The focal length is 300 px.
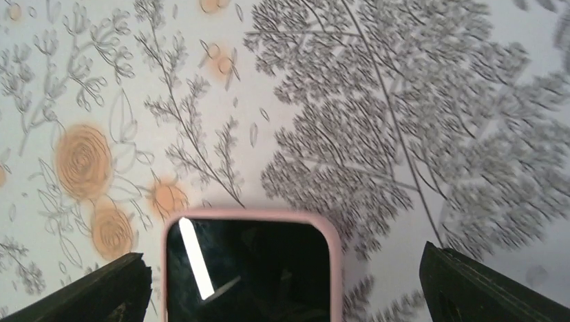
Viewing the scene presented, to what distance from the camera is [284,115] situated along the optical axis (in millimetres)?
121

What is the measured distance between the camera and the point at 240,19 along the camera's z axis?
0.413 ft

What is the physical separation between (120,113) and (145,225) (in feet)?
0.184

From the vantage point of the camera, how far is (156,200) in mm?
140

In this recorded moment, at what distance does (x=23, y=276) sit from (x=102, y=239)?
64 millimetres

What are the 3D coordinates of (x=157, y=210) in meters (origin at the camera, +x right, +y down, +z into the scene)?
(-0.061, 0.023, 0.140)

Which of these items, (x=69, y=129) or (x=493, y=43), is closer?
(x=493, y=43)

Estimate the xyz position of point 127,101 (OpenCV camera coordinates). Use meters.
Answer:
(-0.077, -0.029, 0.144)

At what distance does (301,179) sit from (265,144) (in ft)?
0.069

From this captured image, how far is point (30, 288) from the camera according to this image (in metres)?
0.167

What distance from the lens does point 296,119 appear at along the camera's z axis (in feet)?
0.393

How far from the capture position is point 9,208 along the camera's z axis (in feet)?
0.557

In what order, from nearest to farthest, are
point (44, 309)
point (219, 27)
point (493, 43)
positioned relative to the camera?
1. point (44, 309)
2. point (493, 43)
3. point (219, 27)

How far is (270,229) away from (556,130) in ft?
0.333

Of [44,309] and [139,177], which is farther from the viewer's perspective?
[139,177]

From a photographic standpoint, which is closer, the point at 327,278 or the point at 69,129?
the point at 327,278

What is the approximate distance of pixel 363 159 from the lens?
0.369 ft

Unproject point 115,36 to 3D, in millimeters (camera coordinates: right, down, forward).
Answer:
(-83, -62, 145)

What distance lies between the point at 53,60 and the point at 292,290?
0.170m

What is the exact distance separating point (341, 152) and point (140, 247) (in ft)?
0.353

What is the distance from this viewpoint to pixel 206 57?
13.1cm

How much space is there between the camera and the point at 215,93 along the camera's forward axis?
0.426ft

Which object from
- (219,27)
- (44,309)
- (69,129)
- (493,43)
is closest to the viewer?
(44,309)
